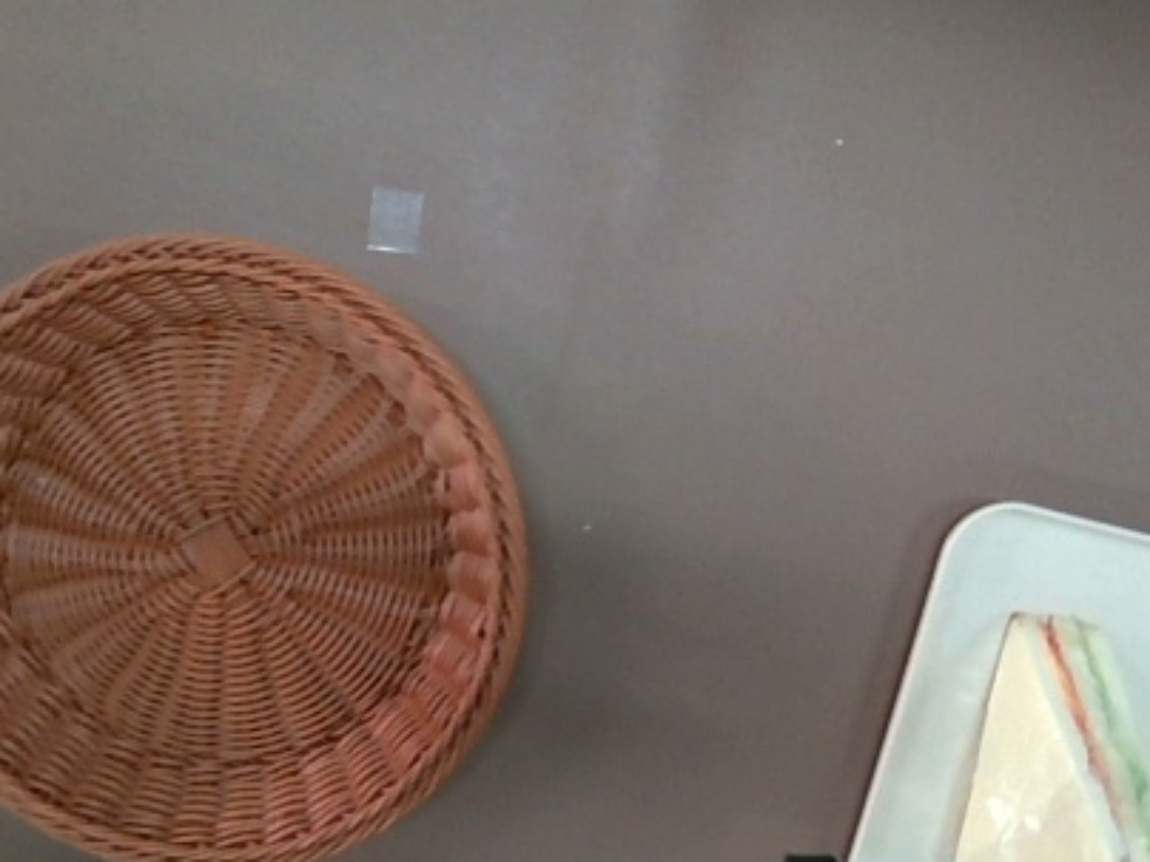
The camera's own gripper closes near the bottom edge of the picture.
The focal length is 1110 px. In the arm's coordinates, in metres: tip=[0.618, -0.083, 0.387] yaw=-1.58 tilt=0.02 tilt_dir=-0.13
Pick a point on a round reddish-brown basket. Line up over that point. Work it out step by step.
Round reddish-brown basket: at (197, 527)
Going straight down, the gripper lands at: (498, 484)
Gap right in the image ≈ -0.149 m
Gap up in the image ≈ -0.025 m
Image right, in the arm's axes = (cos(yaw), sin(yaw)) = (cos(-1.58), sin(-1.58)) = (-0.009, -1.000)
Image up, in the arm's axes = (-sin(yaw), cos(yaw)) = (1.000, -0.009)
Move = gap right × image right + gap up × image up = -0.149 × (-0.009, -1.000) + (-0.025) × (1.000, -0.009) = (-0.024, 0.149) m
New position = tip + move = (0.618, -0.083) + (-0.024, 0.149) = (0.594, 0.066) m
Distance to move = √((-0.024)² + 0.149²) = 0.151 m
Lined up already (within 0.02 m)? 0.151 ≥ 0.02, so no
